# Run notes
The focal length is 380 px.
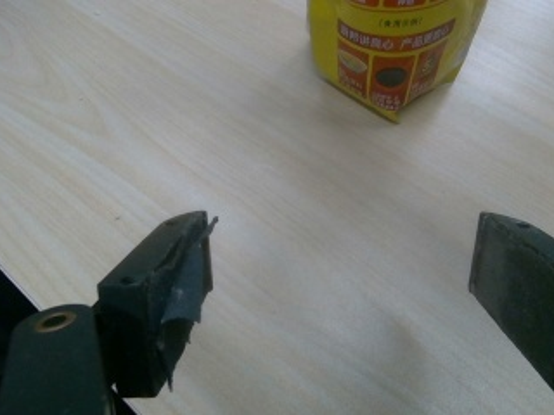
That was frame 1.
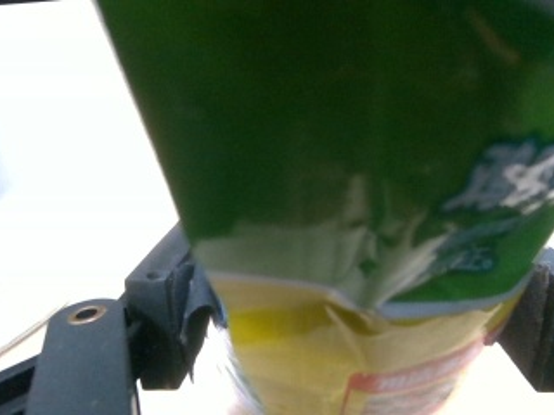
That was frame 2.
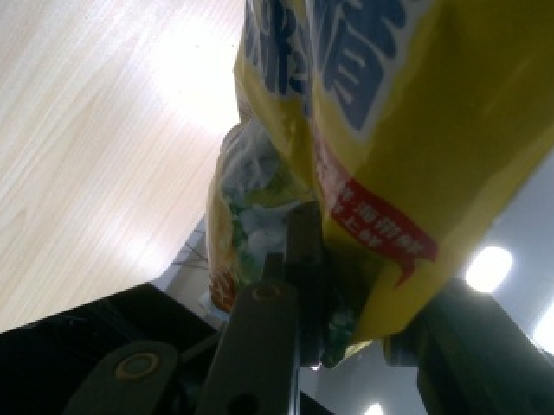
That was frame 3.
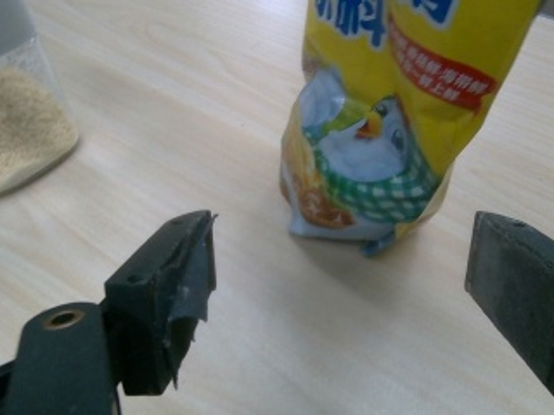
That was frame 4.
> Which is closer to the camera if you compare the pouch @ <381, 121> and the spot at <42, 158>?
The pouch @ <381, 121>.
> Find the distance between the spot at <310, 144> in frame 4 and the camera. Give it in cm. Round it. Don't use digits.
Seventeen centimetres.
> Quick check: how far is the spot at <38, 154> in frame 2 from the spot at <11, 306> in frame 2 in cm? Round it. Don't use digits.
Twelve centimetres.
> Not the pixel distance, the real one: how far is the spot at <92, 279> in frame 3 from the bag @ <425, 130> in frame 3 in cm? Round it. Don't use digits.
Forty-three centimetres.
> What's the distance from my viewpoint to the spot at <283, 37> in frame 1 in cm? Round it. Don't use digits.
Twenty centimetres.
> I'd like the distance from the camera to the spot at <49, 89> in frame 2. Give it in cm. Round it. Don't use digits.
Thirty-three centimetres.
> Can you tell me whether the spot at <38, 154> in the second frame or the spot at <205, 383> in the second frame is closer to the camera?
The spot at <205, 383> in the second frame.
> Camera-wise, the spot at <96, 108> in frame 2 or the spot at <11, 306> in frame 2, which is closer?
The spot at <11, 306> in frame 2.
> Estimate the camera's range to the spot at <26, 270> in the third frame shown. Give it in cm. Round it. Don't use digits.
Thirty-one centimetres.
